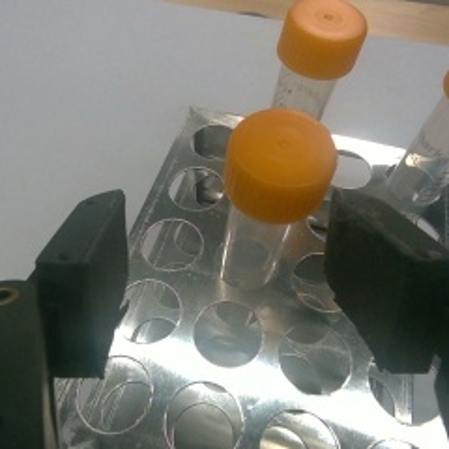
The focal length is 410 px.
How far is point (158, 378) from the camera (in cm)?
10.4
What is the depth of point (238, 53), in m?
0.304
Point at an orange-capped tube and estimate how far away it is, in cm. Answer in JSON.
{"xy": [322, 32], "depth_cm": 9.9}
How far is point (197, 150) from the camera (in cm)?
15.3
